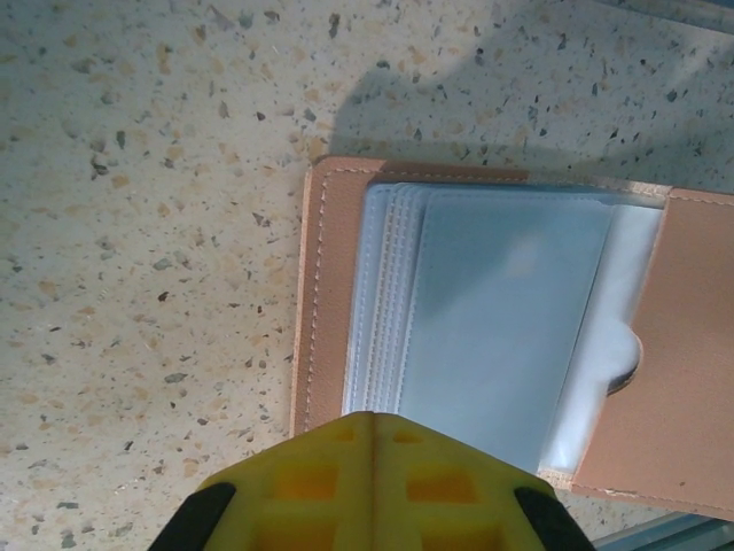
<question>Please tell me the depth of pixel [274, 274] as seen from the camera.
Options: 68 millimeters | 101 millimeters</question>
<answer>101 millimeters</answer>
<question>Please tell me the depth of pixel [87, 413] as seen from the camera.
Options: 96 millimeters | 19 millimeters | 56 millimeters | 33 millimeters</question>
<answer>96 millimeters</answer>
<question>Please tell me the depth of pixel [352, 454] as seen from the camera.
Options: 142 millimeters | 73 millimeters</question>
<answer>73 millimeters</answer>
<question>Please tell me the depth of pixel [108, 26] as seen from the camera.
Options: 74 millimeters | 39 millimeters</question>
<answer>74 millimeters</answer>
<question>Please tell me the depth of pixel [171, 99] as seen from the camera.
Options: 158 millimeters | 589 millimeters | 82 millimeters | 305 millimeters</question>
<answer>82 millimeters</answer>
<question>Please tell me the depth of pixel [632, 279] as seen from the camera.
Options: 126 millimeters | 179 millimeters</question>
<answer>126 millimeters</answer>
